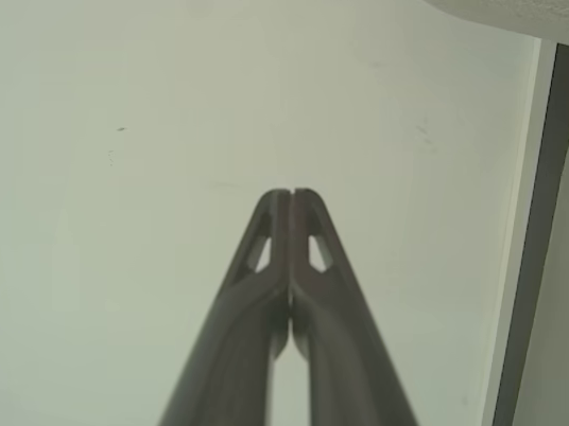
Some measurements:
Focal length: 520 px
From where this photo was taken, how far away is pixel (505,96)? Report lengths in m. Reply in plain English.

The depth at pixel (505,96) is 0.651 metres.

Give the 3D distance separating pixel (216,157) and pixel (566,207). Report lengths in m. Reply in plain English.

Measured in 3D, the distance from pixel (216,157) to pixel (566,207) is 0.496 metres.

Tell me the distance between pixel (67,331) and pixel (125,391). Report lengths in m. Reply in plain English.

Measured in 3D, the distance from pixel (67,331) to pixel (125,391) is 0.141 metres.

Given pixel (125,391) and pixel (216,157), return the one closer to the camera. Reply in plain English.

Of the two, pixel (125,391) and pixel (216,157), the one nearest the camera is pixel (216,157).

